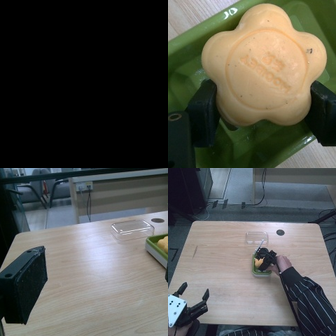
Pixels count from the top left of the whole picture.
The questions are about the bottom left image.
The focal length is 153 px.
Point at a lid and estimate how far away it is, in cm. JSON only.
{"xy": [131, 229], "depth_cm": 50.5}
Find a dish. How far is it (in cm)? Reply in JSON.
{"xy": [152, 245], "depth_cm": 37.5}
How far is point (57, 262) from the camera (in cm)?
41.1
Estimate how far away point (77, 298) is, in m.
0.299
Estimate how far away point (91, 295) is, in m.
0.303
